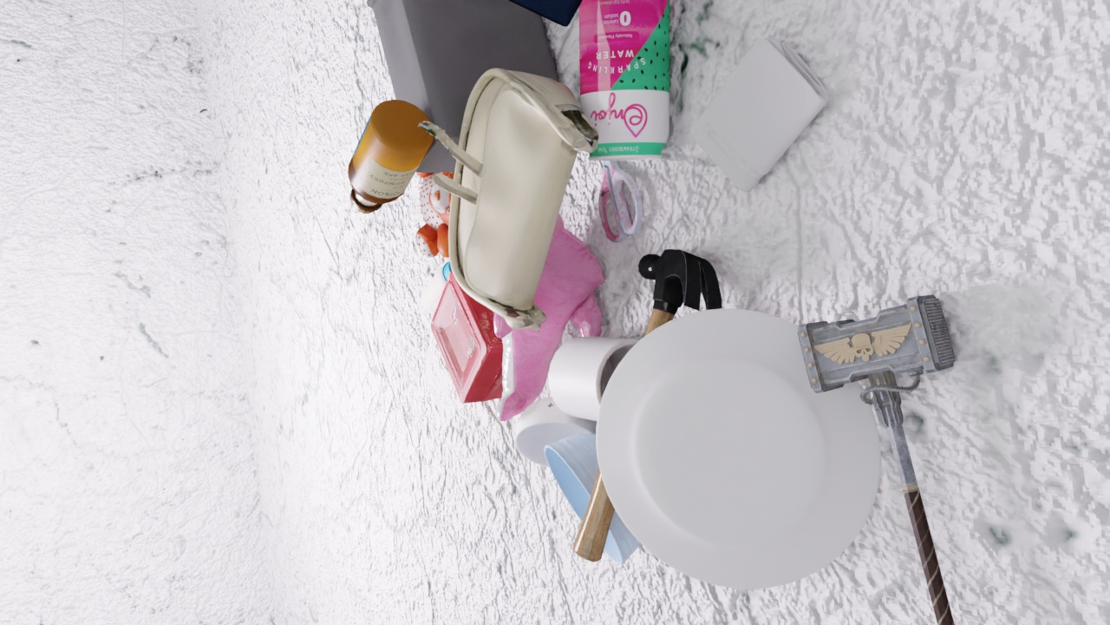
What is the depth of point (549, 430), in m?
0.918
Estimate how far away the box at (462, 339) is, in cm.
110.6
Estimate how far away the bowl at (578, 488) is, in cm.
87.3
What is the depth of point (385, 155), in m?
0.844
